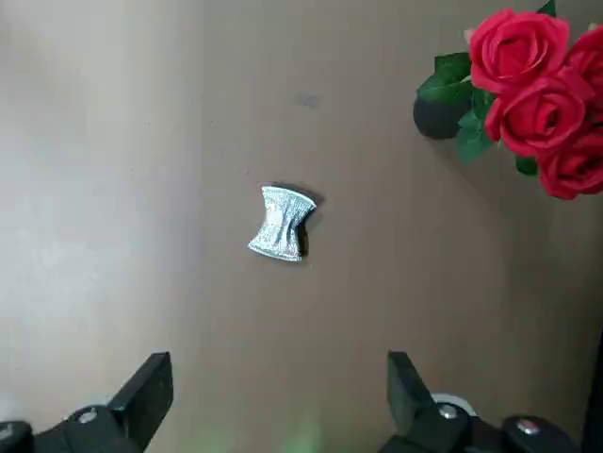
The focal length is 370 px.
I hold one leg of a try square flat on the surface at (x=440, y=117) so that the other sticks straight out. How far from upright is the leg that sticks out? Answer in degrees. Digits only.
79

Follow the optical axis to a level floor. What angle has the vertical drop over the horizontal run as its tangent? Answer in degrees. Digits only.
81

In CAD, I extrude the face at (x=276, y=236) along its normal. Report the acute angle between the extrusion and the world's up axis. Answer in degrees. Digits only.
11

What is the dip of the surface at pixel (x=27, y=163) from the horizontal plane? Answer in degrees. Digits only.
0

